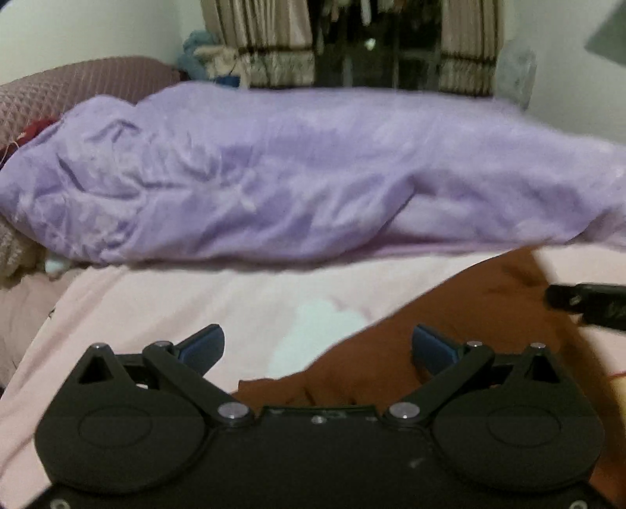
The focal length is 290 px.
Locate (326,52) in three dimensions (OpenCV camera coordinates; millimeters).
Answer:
(28, -2126, 2495)

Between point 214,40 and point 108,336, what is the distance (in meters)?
2.283

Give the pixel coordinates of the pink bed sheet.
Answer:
[196, 305]

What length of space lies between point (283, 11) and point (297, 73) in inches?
20.24

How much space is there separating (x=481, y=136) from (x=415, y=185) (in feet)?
0.877

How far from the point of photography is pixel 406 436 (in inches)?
2.01

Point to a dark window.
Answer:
(376, 39)

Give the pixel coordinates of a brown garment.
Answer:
[471,305]

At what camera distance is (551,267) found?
30.0cm

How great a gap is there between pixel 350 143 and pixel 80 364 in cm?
50.3

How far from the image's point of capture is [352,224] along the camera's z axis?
1.078ft

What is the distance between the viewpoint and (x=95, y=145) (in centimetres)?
46.2

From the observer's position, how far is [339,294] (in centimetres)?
30.9

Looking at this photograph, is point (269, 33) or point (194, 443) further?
point (269, 33)

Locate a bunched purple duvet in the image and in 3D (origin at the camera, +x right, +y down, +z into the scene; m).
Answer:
[305,184], at (-0.023, -0.097, 0.374)

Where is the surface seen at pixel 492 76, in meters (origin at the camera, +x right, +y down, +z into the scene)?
(1.371, -1.486, 1.755)

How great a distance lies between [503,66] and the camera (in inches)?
64.72

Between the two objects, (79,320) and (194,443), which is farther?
(79,320)

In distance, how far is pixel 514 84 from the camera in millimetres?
1646

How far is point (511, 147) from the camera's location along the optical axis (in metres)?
0.443

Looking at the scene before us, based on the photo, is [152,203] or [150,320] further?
[152,203]

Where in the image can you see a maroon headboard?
[71, 86]
